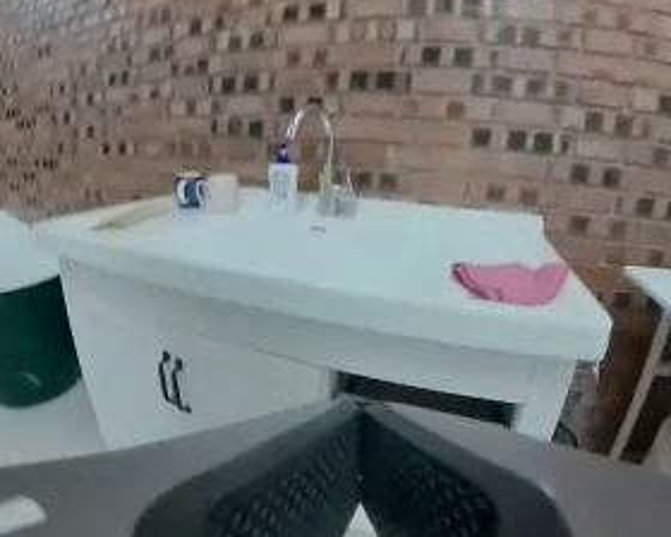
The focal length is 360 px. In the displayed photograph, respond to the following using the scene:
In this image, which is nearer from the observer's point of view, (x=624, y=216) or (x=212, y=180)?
(x=624, y=216)

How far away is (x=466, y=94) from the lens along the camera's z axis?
74.0cm

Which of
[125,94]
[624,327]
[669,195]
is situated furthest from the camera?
[125,94]

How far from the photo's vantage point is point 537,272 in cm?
49.6

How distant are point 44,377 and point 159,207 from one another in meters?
1.00

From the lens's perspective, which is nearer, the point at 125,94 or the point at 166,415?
the point at 166,415

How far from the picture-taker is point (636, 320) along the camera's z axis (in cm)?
76.4

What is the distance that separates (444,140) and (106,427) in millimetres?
1135

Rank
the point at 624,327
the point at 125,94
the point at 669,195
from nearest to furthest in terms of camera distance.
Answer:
1. the point at 669,195
2. the point at 624,327
3. the point at 125,94

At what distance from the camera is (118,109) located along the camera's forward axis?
1107mm

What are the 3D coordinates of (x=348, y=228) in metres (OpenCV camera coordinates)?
(0.028, -0.085, 0.780)

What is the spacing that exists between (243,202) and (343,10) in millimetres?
580

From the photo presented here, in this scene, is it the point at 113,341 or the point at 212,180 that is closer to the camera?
the point at 113,341

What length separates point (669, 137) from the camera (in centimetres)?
60.1

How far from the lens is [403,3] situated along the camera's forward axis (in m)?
0.71

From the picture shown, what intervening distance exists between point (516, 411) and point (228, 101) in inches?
39.51

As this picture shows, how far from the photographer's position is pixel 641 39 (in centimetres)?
55.2

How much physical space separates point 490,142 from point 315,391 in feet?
2.14

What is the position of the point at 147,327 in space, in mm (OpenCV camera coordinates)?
(-350, 114, 646)

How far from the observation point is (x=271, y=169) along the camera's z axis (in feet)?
2.89

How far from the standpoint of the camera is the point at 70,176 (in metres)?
1.31

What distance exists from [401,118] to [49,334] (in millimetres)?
1477

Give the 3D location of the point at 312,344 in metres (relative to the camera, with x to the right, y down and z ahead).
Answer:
(-0.033, 0.107, 0.513)
